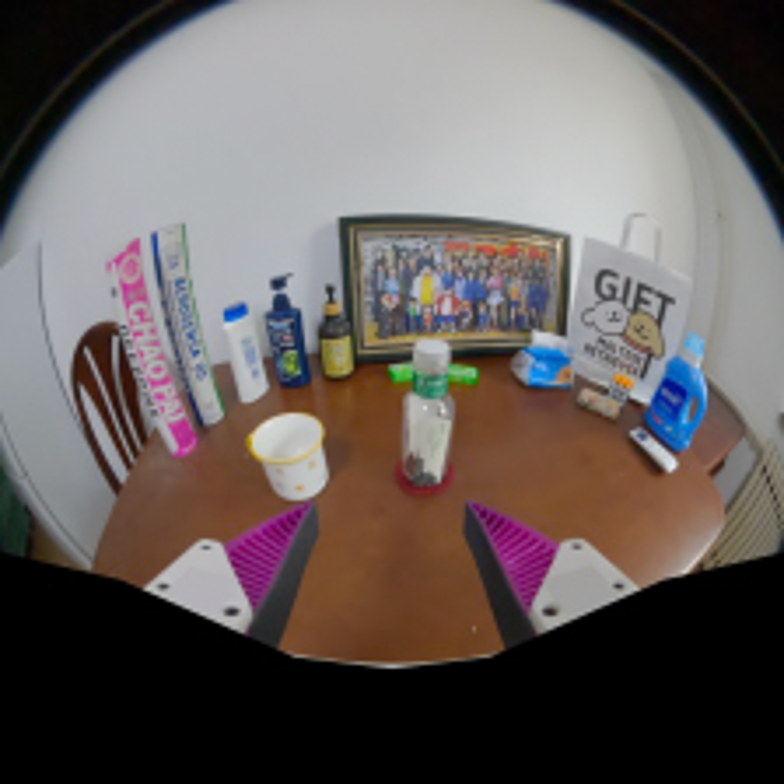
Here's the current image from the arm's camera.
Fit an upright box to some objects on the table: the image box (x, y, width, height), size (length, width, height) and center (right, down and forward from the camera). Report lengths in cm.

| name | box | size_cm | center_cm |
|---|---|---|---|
| white cup | [248, 413, 81, 87] | [10.1, 9.1, 8.9] | [-14.1, 9.6, 40.3] |

